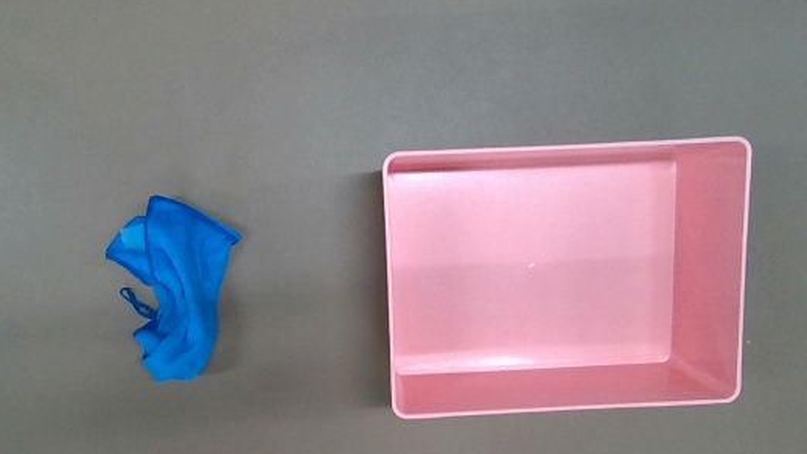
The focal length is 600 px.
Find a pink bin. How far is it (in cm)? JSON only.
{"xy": [568, 277], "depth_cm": 62.9}
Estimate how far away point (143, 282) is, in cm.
63.5
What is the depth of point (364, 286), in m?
0.636
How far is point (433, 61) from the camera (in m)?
0.600
